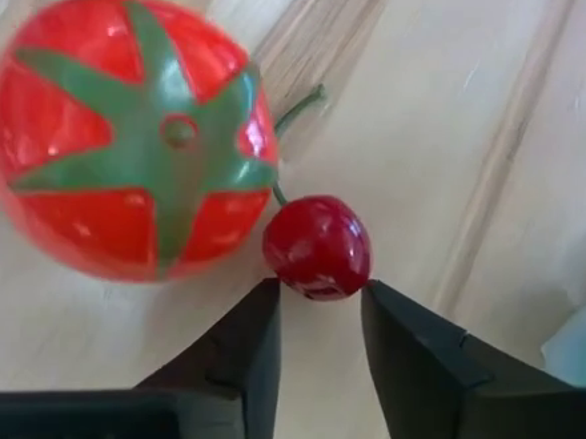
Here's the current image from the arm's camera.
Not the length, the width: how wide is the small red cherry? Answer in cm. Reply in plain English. 2.7 cm, roughly.
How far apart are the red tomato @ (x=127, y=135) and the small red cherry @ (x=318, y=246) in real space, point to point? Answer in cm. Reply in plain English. About 4.8 cm apart.
